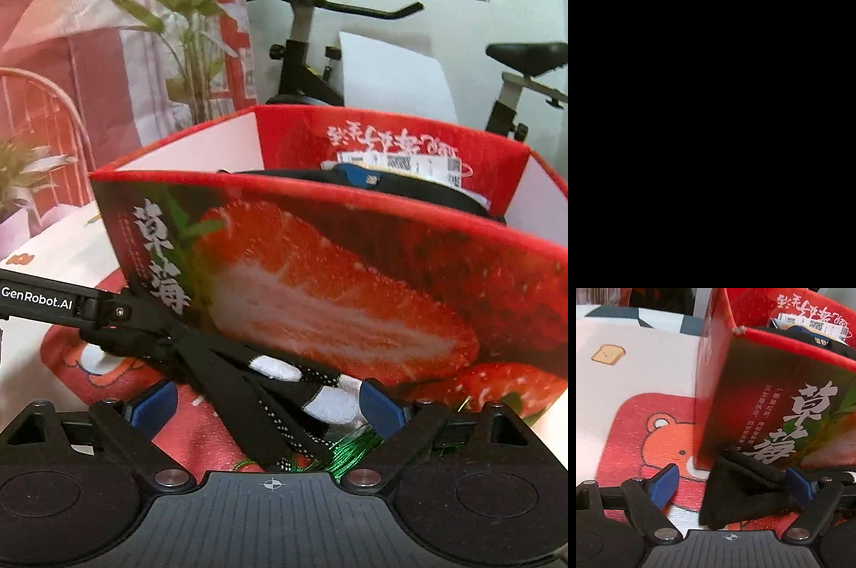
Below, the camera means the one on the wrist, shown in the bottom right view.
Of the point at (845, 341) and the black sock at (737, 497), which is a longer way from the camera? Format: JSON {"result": "point at (845, 341)"}
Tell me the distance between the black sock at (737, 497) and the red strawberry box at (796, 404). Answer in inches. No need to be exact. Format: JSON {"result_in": 3}
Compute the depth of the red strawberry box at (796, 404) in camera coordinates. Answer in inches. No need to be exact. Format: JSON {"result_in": 5}
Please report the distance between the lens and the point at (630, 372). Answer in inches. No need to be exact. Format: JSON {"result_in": 10}
